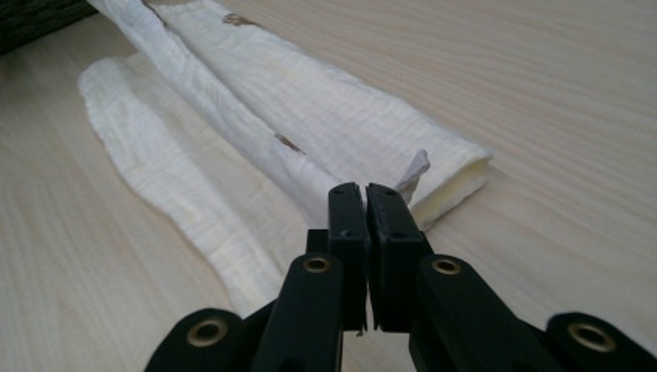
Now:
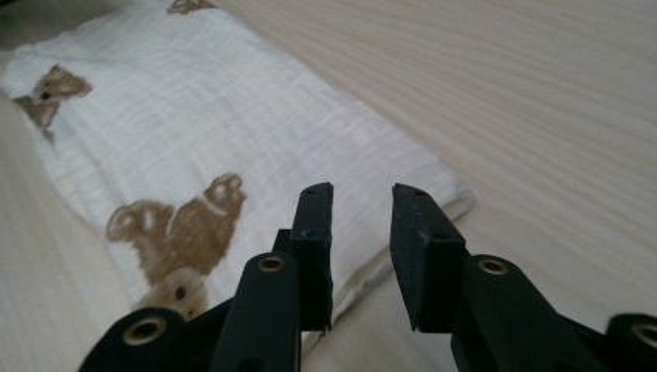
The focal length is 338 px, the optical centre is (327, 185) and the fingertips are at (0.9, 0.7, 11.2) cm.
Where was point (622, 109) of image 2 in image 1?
[615, 103]
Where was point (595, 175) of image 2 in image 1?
[593, 160]
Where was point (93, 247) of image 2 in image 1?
[162, 229]
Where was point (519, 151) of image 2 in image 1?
[525, 140]
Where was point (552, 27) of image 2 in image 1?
[550, 35]
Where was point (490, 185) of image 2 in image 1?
[500, 167]
